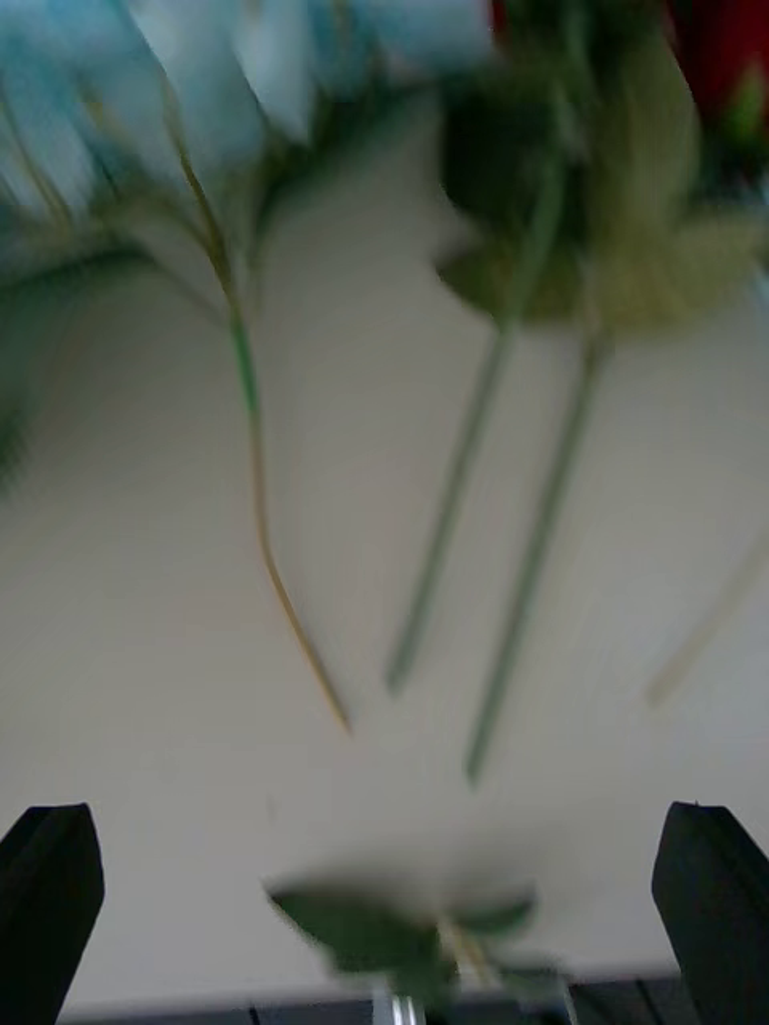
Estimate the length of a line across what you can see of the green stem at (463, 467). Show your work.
Actual span ≈ 21.2 cm
Endpoints: (392, 687), (563, 163)
Span in the image = √((563 - 392)² + (687 - 163)²) = 551 px
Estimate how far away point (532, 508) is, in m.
0.267
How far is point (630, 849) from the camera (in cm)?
35.1
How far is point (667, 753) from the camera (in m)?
0.337
